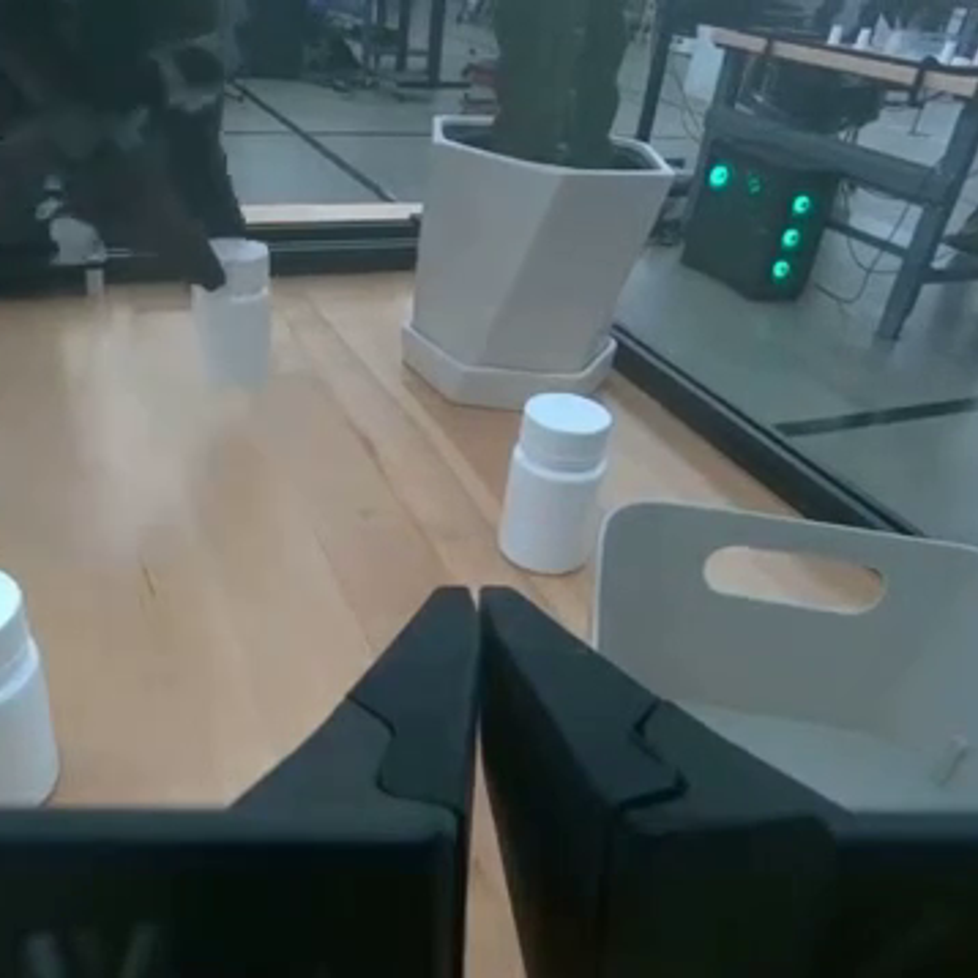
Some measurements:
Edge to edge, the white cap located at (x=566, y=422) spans 3.5 cm.
